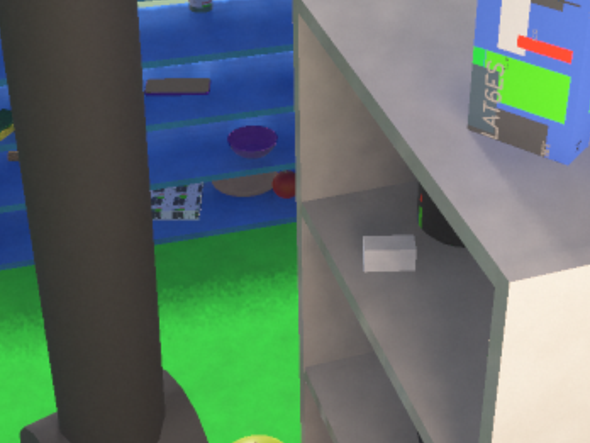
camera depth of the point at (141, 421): 864 millimeters
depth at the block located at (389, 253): 819 millimeters
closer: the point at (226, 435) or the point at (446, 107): The point at (446, 107)
